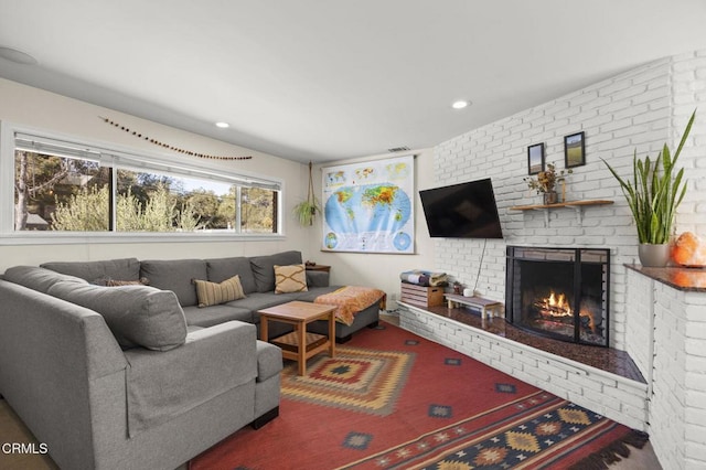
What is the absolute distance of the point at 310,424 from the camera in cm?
213

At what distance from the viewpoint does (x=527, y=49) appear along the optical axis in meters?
2.17

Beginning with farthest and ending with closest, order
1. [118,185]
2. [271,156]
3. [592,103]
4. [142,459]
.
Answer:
[271,156] > [118,185] > [592,103] > [142,459]

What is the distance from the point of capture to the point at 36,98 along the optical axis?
280 centimetres

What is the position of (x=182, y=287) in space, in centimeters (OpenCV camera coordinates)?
(-173, 53, 347)

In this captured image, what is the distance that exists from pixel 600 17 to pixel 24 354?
3.58m

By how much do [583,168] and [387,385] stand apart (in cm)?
234

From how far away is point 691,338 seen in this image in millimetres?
1546

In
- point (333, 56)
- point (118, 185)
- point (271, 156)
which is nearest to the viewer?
point (333, 56)

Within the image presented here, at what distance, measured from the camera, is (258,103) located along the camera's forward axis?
3.06m

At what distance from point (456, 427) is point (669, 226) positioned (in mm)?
1831

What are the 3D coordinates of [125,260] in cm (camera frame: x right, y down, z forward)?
(-214, 24, 322)

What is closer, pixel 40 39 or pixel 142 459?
pixel 142 459

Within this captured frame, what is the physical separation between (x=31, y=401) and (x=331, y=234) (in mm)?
3861

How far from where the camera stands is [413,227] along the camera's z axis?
14.9ft

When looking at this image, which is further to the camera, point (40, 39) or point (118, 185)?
point (118, 185)

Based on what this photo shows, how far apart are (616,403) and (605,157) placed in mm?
1744

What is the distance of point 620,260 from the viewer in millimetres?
2535

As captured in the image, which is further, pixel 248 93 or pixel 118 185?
pixel 118 185

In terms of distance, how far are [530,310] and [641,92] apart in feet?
6.16

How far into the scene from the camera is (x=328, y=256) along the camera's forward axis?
211 inches

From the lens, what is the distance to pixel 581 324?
2.72 meters

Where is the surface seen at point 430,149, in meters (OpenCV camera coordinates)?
(1.00, -1.10, 4.42)
